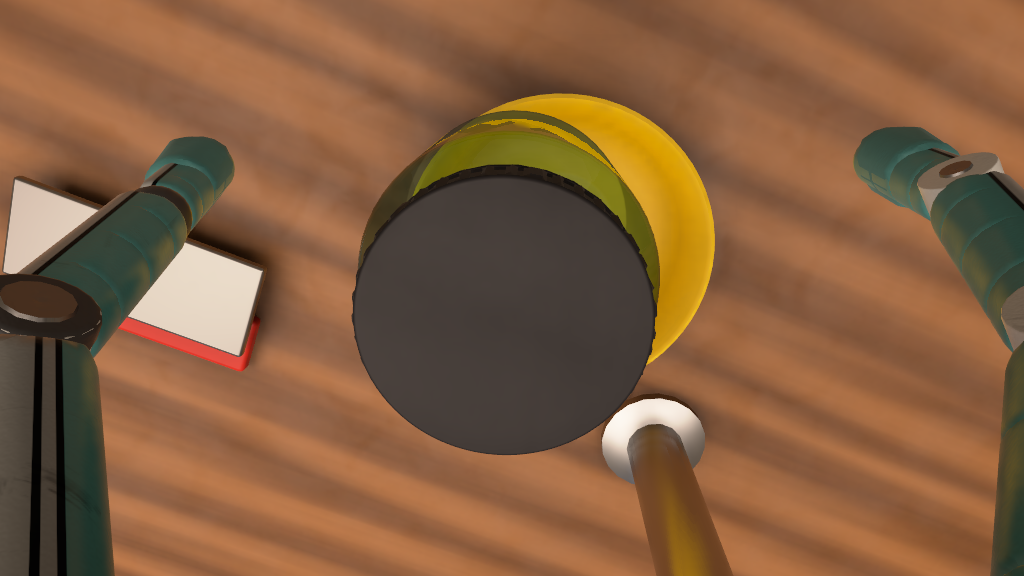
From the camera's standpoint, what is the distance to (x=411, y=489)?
399 mm

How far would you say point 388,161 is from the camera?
1.087 feet

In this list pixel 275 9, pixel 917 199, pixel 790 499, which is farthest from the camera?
pixel 790 499

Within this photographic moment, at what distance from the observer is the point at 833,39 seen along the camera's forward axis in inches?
12.00

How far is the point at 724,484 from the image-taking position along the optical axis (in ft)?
1.28

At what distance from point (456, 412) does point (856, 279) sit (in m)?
0.26

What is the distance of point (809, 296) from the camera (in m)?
0.35

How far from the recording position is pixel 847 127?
31.8 cm

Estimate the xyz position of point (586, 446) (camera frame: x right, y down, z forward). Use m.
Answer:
(0.045, 0.095, 0.384)

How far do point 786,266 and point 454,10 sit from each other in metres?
0.21

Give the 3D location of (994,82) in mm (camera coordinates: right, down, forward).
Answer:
(232, -99, 309)

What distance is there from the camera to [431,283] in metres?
0.17

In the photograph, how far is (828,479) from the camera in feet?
1.27

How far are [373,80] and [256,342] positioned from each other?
0.535 ft

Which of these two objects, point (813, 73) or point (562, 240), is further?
point (813, 73)

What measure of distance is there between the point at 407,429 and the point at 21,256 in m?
0.22

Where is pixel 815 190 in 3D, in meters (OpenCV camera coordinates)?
(0.155, -0.050, 0.329)

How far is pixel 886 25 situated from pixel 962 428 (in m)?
0.23

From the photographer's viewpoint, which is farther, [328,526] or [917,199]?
[328,526]

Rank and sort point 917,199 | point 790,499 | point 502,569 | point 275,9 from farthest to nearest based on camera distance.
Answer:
1. point 502,569
2. point 790,499
3. point 275,9
4. point 917,199

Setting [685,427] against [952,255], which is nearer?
[952,255]

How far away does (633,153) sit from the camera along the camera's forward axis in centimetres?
30.5

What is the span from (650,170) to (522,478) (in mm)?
202
